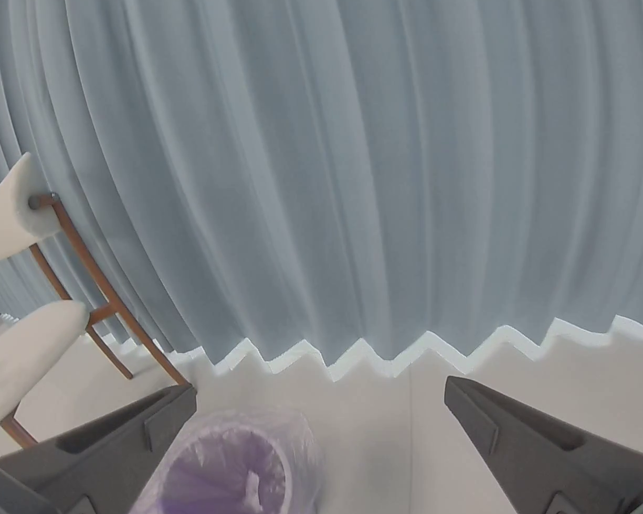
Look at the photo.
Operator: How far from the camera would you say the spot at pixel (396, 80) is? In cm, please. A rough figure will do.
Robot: approximately 41 cm
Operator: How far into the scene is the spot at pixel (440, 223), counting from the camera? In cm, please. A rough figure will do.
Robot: approximately 53 cm
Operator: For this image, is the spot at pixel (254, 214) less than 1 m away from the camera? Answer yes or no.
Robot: yes
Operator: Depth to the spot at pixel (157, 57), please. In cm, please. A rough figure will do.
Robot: approximately 41 cm
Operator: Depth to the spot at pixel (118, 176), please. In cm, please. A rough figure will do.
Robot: approximately 54 cm
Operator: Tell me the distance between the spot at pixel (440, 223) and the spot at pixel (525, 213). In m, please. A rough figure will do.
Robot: approximately 0.18 m
